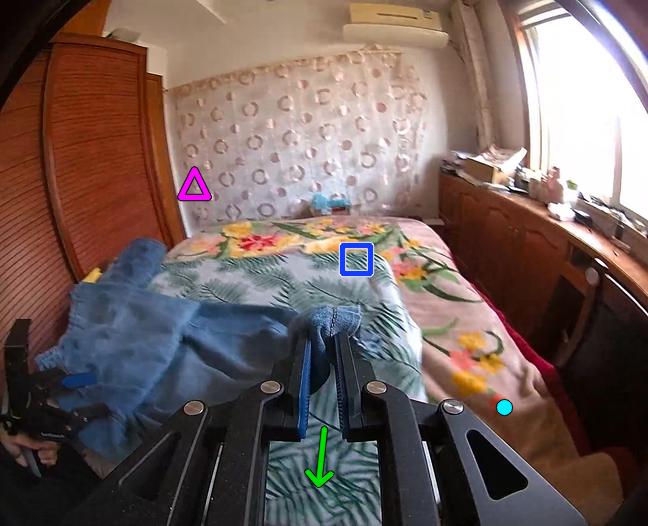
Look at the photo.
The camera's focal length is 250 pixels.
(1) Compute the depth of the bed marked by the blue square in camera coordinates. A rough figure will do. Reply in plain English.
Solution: In camera coordinates, the bed marked by the blue square has a depth of 45 cm.
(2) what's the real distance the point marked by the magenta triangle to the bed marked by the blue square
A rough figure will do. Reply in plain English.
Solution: The point marked by the magenta triangle and the bed marked by the blue square sit about 213 cm from each other.
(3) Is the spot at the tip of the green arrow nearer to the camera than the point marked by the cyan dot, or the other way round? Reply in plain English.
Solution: For the point marked by the cyan dot versus the spot at the tip of the green arrow, closer to the camera is the spot at the tip of the green arrow.
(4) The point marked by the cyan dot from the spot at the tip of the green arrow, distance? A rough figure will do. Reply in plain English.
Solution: Measured point to point, the point marked by the cyan dot and the spot at the tip of the green arrow are 45 cm apart.
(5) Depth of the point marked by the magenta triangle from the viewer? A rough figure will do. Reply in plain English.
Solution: As far as I can tell, the point marked by the magenta triangle is 196 cm from the camera.
